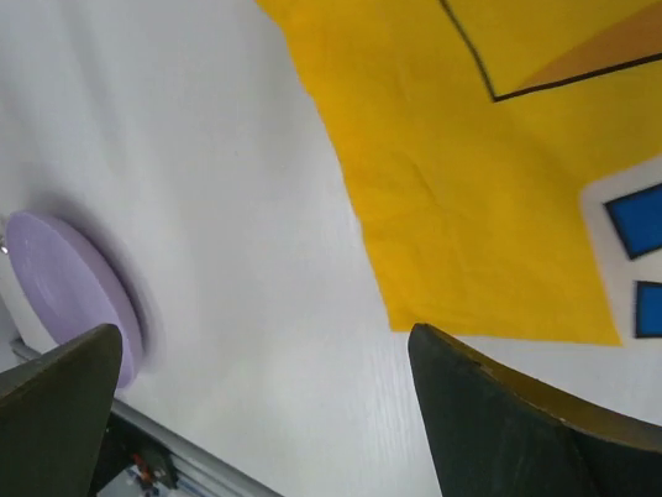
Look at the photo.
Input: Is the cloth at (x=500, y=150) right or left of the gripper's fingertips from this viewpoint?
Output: right
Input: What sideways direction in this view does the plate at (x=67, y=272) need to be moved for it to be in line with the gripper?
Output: right
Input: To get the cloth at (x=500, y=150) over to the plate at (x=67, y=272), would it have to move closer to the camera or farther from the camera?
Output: farther
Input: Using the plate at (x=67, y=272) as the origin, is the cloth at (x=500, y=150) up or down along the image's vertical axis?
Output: up
